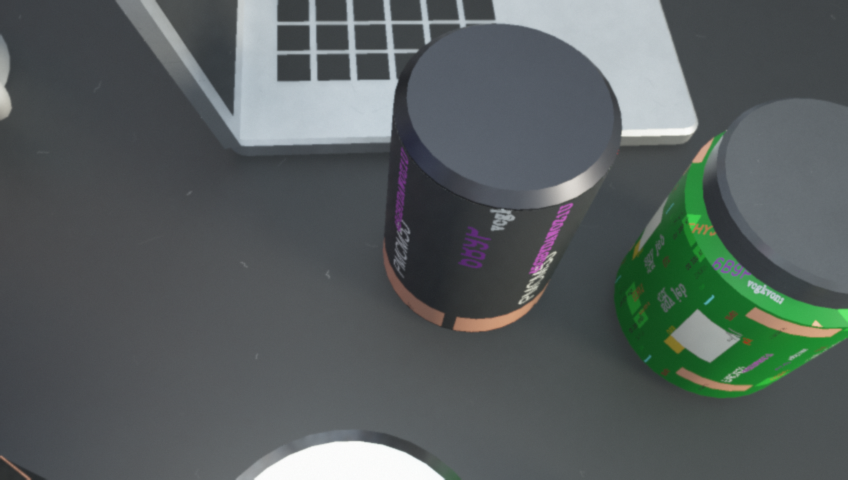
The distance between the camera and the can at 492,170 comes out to 222 millimetres.
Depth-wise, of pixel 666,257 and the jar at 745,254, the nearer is the jar at 745,254.
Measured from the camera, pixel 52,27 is 374 millimetres away.
